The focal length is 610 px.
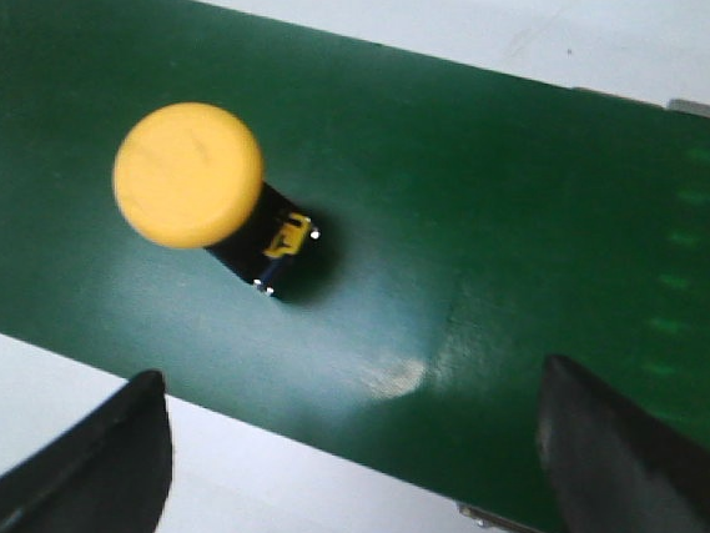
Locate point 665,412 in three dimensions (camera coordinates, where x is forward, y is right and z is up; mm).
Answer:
(200, 98, -46)

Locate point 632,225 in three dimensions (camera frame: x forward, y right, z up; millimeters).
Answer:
(211, 94, 14)

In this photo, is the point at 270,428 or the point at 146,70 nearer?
the point at 270,428

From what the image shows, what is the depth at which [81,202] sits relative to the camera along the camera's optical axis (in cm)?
23.0

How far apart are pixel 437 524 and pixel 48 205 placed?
7.88 inches

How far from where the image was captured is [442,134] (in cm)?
22.3

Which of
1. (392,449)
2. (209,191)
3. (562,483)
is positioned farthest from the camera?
(392,449)

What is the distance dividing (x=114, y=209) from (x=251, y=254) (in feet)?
0.263

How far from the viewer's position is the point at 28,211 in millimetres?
231

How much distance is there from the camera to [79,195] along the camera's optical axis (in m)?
0.231

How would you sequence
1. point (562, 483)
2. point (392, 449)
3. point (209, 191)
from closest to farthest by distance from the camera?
point (562, 483), point (209, 191), point (392, 449)

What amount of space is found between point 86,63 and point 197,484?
183 millimetres

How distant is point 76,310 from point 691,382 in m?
0.209

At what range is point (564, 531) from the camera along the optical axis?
19.3 cm

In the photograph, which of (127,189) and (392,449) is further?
(392,449)

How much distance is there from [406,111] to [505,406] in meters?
0.109

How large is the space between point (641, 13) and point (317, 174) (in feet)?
0.638

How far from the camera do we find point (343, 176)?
22.3 centimetres

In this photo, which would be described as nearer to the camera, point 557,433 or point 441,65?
point 557,433

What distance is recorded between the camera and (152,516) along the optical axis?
0.105m

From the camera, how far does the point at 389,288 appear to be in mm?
213

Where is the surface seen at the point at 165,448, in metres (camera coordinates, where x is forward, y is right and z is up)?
(0.109, -0.033, -0.032)

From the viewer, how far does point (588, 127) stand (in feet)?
0.717
